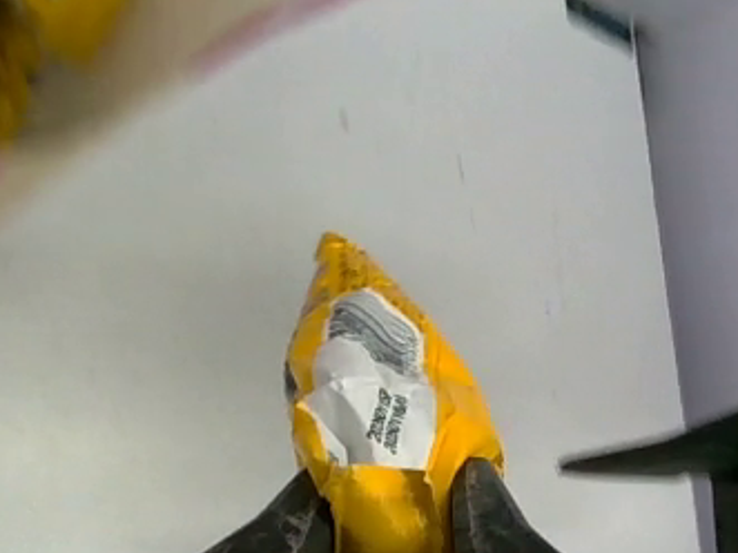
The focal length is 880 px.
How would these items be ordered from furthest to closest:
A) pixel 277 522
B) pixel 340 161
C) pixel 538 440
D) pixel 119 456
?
pixel 538 440 → pixel 340 161 → pixel 119 456 → pixel 277 522

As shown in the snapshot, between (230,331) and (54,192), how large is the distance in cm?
11.8

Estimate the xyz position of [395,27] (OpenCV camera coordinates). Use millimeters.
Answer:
(21, -182, 669)

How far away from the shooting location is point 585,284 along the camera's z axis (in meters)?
0.747

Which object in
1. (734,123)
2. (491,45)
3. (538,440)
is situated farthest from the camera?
(734,123)

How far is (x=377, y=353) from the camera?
0.141 meters

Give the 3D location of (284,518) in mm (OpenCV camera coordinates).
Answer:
(-10, 30, 106)

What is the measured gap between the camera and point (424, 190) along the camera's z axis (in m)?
0.647

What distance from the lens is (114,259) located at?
47.8 centimetres

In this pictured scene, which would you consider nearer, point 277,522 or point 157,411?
point 277,522

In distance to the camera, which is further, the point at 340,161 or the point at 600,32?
the point at 600,32

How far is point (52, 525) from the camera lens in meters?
0.419

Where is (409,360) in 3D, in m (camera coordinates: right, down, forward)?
(0.007, 0.014, 0.143)

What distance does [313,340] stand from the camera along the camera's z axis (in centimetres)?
14.5

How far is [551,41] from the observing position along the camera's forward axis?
31.74 inches

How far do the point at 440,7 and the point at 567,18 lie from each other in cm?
18.1

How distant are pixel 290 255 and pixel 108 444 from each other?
16.7cm

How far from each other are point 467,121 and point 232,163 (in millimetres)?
228

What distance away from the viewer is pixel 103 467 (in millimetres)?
442

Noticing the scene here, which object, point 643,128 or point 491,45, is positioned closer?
point 491,45

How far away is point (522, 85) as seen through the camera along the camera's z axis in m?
0.760

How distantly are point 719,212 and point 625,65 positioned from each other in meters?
0.175

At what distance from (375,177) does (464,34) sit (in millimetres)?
180
